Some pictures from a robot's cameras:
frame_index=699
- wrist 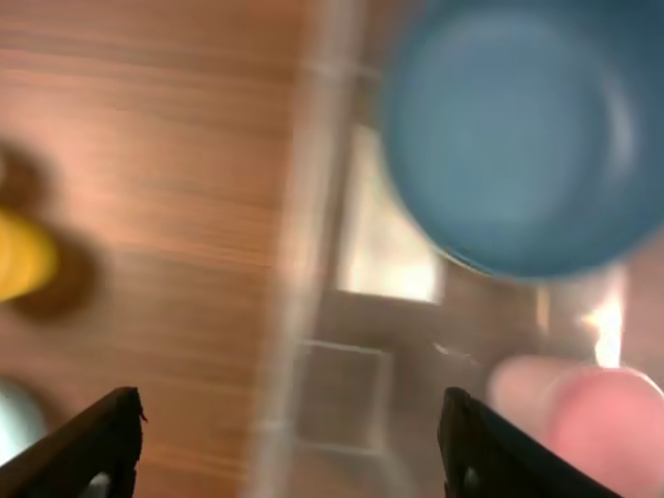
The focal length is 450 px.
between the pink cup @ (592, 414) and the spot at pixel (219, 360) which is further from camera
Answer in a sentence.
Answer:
Of the pink cup @ (592, 414) and the spot at pixel (219, 360), the more remote from the camera is the spot at pixel (219, 360).
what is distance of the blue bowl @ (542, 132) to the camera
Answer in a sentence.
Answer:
In this image, the depth of the blue bowl @ (542, 132) is roughly 13.8 inches.
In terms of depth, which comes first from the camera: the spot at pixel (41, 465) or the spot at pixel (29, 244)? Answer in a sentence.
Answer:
Of the spot at pixel (41, 465) and the spot at pixel (29, 244), nearest the camera position is the spot at pixel (41, 465).
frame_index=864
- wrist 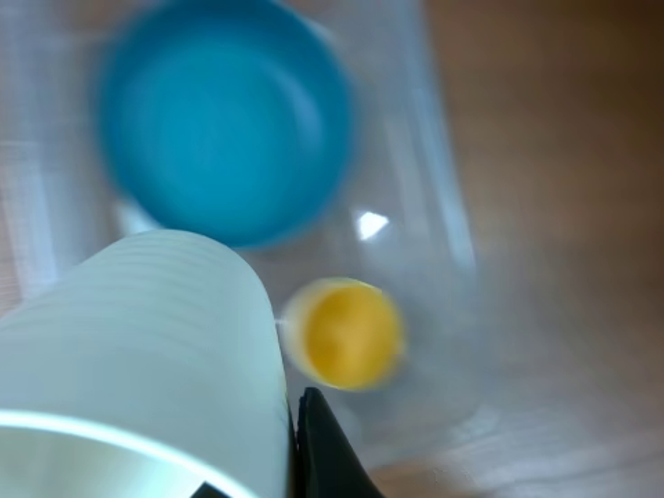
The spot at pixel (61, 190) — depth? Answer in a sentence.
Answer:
The spot at pixel (61, 190) has a depth from the camera of 14.2 inches.
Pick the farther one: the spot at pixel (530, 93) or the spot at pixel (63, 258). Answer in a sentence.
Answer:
Between the spot at pixel (530, 93) and the spot at pixel (63, 258), the more distant from the lens is the spot at pixel (530, 93).
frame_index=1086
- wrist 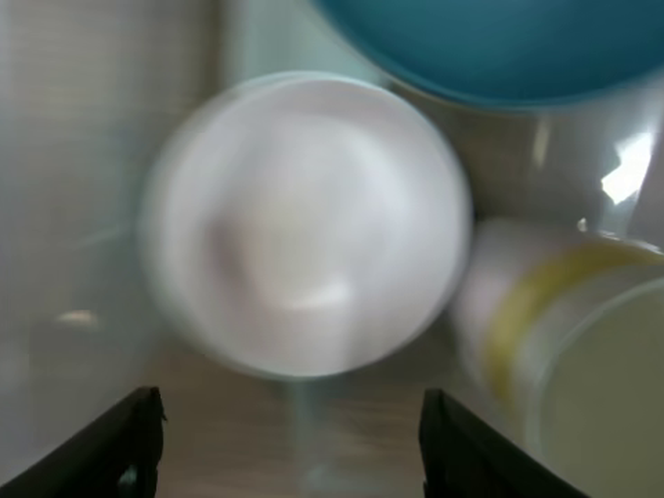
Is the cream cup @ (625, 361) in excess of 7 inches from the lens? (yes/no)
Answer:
No.
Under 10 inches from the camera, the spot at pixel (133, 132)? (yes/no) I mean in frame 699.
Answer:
No.
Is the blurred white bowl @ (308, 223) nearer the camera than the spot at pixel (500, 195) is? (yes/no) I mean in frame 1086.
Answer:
Yes.
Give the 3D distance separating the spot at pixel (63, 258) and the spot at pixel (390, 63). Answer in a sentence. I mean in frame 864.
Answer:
Measured in 3D, the distance from the spot at pixel (63, 258) to the spot at pixel (390, 63) is 14.2 inches.
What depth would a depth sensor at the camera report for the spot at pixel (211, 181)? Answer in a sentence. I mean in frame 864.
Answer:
The spot at pixel (211, 181) lies at roughly 14.8 inches from the camera.
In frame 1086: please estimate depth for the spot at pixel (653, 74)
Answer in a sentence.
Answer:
The depth of the spot at pixel (653, 74) is 6.1 inches.
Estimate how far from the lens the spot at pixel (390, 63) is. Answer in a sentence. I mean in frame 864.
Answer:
Measured from the camera, the spot at pixel (390, 63) is 18.2 inches away.
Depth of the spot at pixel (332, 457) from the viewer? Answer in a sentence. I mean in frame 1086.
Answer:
The image puts the spot at pixel (332, 457) at a depth of 10.7 inches.
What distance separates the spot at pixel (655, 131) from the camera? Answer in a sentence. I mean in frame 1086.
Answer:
The spot at pixel (655, 131) lies at roughly 9.2 inches from the camera.
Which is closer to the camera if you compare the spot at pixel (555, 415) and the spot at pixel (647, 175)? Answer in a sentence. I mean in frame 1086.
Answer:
Between the spot at pixel (647, 175) and the spot at pixel (555, 415), the nearer to the camera turns out to be the spot at pixel (555, 415).
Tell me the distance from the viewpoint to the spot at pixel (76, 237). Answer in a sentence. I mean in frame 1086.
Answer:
The image puts the spot at pixel (76, 237) at a depth of 8.6 inches.
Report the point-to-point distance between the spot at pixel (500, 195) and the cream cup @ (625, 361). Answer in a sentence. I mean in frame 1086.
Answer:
The distance of the spot at pixel (500, 195) from the cream cup @ (625, 361) is about 4.9 inches.
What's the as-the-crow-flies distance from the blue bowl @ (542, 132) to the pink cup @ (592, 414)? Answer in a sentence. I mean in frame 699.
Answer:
Taking depth into account, the blue bowl @ (542, 132) and the pink cup @ (592, 414) are 8.4 inches apart.
